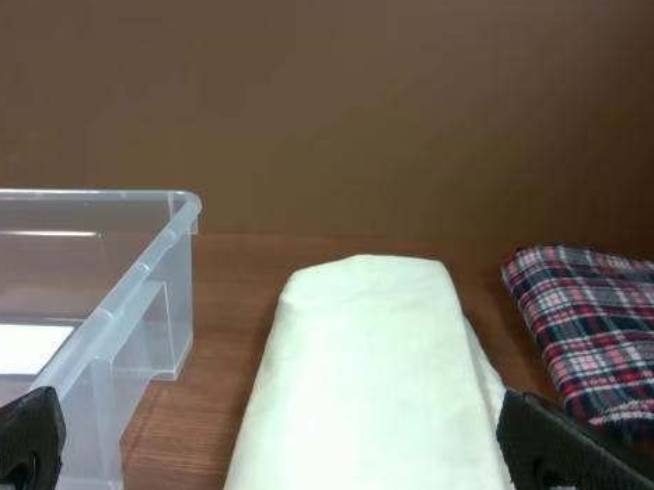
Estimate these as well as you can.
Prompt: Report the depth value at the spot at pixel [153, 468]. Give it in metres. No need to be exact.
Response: 0.29 m

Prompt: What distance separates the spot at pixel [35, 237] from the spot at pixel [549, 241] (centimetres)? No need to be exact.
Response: 62 cm

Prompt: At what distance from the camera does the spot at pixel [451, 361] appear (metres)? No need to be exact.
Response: 0.32 m

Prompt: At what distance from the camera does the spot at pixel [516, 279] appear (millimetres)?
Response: 476 mm

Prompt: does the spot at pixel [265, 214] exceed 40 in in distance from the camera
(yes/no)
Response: no

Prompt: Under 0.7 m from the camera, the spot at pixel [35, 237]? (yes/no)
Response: yes

